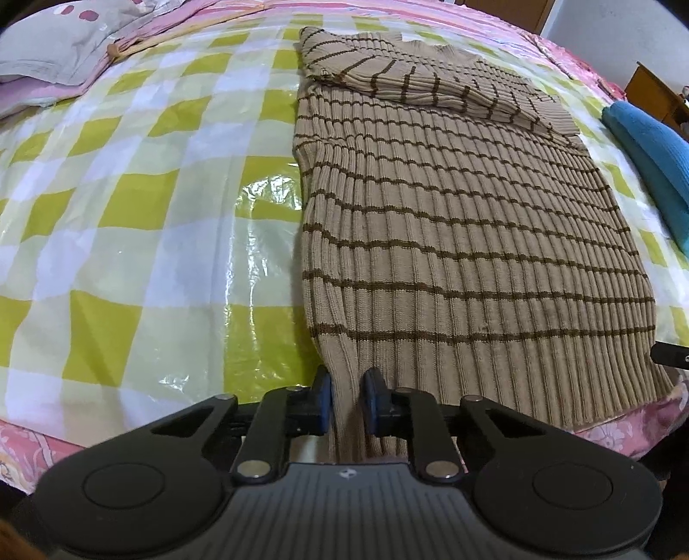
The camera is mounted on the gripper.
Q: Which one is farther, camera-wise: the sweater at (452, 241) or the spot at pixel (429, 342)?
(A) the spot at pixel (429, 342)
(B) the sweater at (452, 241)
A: B
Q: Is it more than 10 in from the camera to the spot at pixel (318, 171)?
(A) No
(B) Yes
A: A
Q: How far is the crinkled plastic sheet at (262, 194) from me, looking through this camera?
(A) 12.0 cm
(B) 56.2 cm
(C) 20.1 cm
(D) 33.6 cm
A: C
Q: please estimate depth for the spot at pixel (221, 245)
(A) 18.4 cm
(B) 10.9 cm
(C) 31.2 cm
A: A
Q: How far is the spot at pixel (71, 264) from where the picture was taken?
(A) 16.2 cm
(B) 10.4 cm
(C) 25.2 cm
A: A
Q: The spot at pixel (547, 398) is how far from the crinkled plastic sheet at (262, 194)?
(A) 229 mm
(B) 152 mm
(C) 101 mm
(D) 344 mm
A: A
